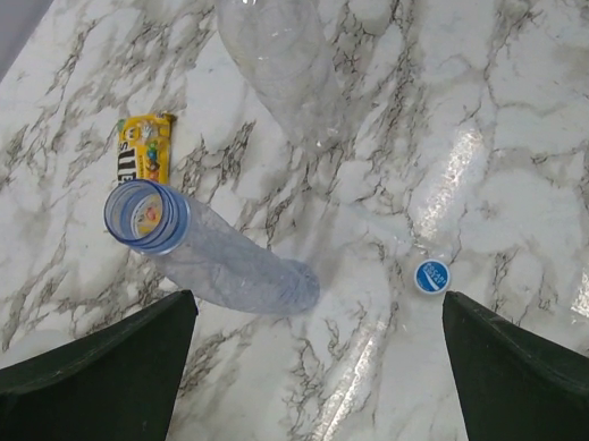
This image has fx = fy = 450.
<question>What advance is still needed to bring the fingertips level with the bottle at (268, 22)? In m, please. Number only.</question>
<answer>0.19</answer>
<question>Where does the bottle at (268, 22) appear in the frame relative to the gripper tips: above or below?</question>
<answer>above</answer>
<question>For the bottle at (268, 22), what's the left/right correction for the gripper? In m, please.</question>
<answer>left 0.03</answer>
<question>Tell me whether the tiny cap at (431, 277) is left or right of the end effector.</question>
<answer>right</answer>
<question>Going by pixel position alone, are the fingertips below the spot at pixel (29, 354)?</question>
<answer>no</answer>
